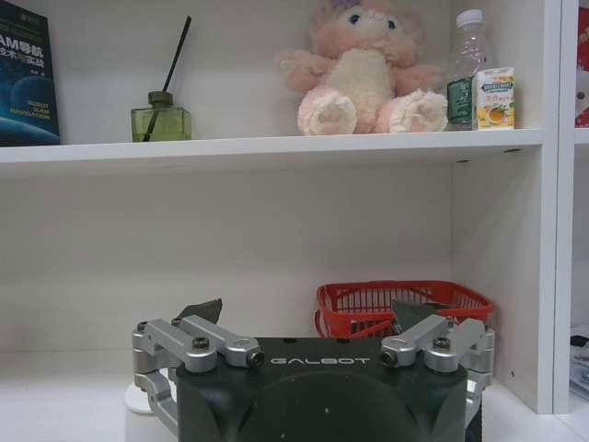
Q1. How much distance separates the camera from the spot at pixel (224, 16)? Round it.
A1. about 63 cm

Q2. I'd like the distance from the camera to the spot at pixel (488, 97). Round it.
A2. about 44 cm

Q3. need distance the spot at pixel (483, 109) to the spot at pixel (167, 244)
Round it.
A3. about 55 cm

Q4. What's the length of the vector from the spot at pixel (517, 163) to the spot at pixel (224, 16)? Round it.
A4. about 53 cm

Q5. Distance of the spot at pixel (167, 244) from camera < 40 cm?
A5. no

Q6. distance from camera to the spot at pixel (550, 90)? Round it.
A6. about 41 cm

